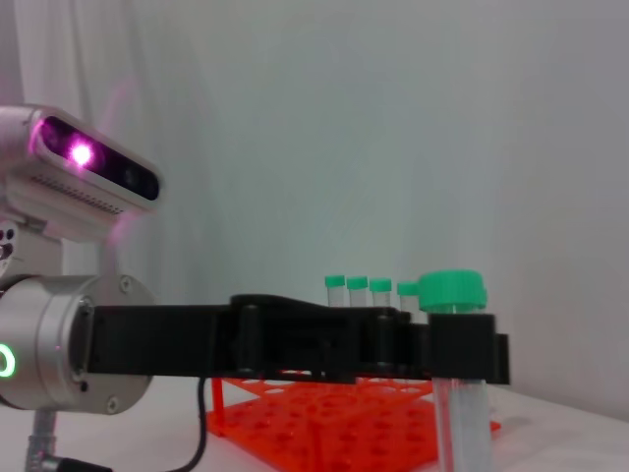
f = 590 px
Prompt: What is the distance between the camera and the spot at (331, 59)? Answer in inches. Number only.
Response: 28.9

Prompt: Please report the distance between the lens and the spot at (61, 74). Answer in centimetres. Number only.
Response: 101.7

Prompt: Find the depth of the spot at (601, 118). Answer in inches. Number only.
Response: 20.4

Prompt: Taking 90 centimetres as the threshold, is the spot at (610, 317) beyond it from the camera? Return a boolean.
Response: false

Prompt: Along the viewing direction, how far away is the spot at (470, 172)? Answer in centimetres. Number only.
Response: 61.9

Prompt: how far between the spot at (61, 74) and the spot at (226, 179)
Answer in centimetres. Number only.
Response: 37.4

